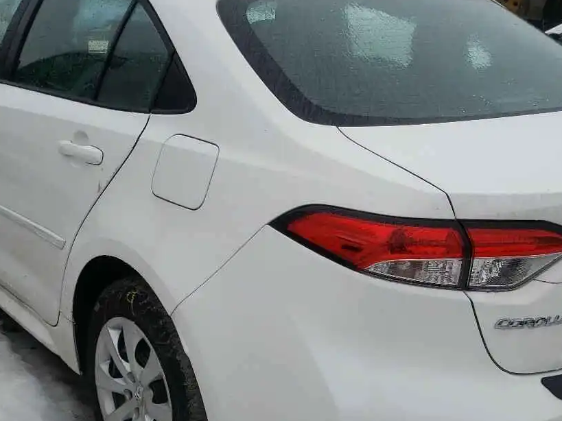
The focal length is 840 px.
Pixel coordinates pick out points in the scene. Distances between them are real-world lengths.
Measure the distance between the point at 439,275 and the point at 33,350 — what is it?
2159 mm

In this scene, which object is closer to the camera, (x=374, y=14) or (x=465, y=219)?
(x=465, y=219)

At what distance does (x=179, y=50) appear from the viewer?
7.85ft

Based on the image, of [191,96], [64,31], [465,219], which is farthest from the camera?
[64,31]

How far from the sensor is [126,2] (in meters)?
2.71

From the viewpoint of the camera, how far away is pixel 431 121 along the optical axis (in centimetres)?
213

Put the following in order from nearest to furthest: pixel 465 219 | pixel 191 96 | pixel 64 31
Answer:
pixel 465 219 < pixel 191 96 < pixel 64 31

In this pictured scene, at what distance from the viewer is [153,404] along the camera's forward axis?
2.34 meters

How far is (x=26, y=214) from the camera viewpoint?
290cm

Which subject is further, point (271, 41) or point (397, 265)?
point (271, 41)

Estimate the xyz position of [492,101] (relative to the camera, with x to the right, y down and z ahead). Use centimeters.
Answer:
(58, -30, 233)

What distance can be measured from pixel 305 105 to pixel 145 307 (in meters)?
0.71

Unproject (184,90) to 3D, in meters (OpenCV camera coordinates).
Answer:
(-0.27, -0.33, 2.33)

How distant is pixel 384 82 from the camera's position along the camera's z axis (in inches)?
90.0

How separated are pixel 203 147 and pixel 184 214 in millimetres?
179

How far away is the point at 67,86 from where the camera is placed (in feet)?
9.35

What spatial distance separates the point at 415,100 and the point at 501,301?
66 centimetres

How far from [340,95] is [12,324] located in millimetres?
2138

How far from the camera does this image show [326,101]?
6.99 ft

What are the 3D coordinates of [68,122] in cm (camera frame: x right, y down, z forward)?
(-68, -28, 270)

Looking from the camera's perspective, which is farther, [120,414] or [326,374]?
[120,414]

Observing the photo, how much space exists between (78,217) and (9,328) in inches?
49.7

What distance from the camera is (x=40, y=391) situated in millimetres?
3090
